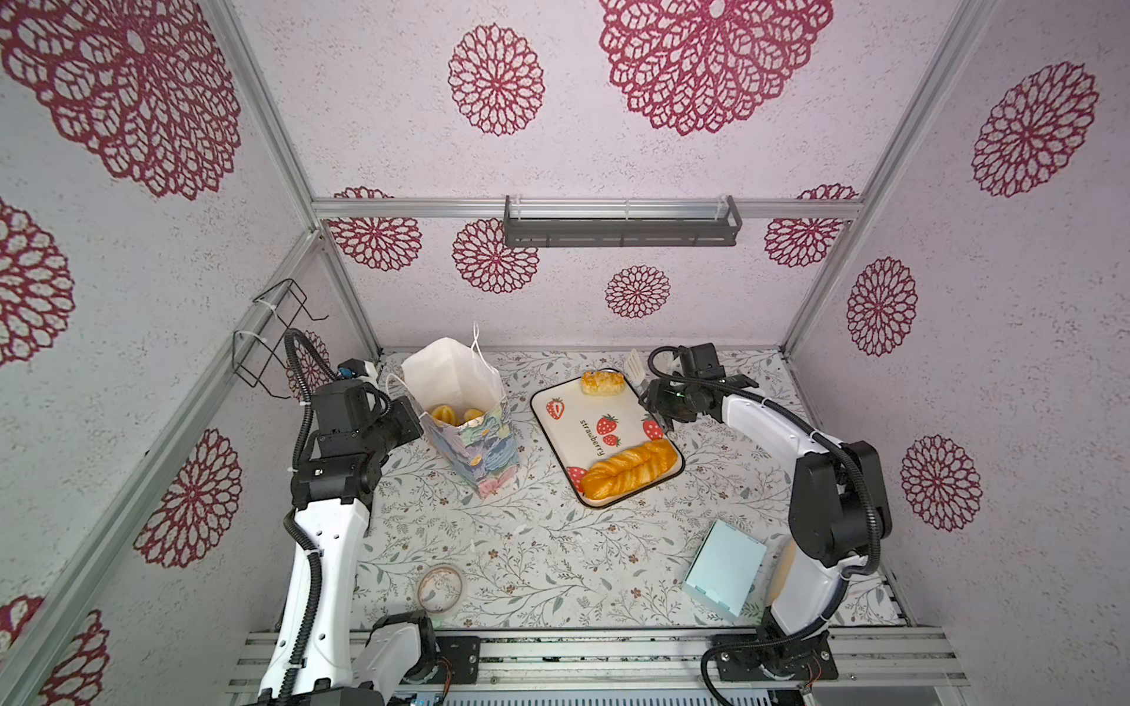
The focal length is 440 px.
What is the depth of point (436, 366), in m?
0.923
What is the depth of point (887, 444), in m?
0.928
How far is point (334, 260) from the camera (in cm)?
102.6
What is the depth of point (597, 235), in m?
0.901
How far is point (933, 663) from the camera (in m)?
0.766
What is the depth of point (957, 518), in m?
0.761
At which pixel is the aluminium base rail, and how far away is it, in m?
(928, 663), 0.767 m
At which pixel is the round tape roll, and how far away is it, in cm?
(439, 588), 83.8 cm
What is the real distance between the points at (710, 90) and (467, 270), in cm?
63.4
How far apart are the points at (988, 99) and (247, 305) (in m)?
1.280
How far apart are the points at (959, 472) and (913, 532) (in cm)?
16.6
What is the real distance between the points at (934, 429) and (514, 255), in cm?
93.2
